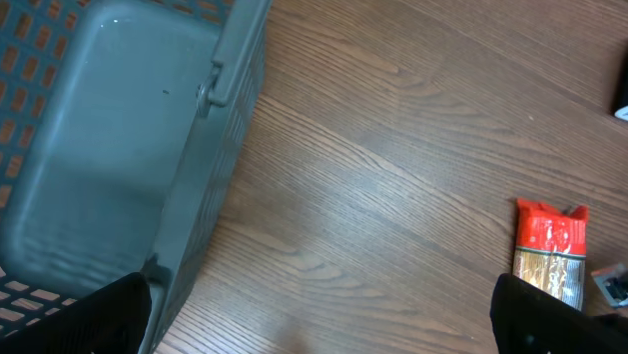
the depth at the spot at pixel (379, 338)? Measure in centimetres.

42.8cm

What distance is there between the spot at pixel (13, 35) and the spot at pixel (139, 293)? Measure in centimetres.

39.4cm

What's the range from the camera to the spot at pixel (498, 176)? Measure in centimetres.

44.7cm

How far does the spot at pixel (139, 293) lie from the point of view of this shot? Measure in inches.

3.4in

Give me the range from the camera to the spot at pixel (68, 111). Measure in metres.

0.407m

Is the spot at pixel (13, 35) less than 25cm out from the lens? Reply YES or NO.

NO

